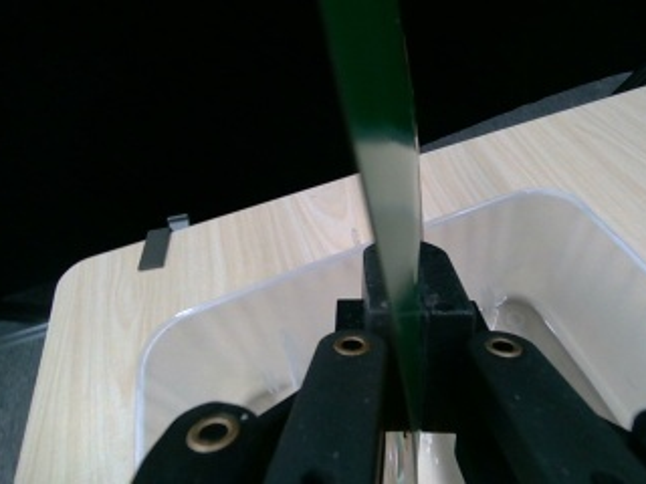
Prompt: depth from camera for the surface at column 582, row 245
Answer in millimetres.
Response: 225 mm

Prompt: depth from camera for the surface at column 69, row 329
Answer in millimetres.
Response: 353 mm

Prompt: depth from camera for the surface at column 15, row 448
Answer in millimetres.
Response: 1024 mm

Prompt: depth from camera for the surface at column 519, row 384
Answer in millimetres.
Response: 59 mm

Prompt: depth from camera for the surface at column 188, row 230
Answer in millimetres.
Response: 400 mm

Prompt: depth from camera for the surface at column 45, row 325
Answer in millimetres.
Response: 1221 mm

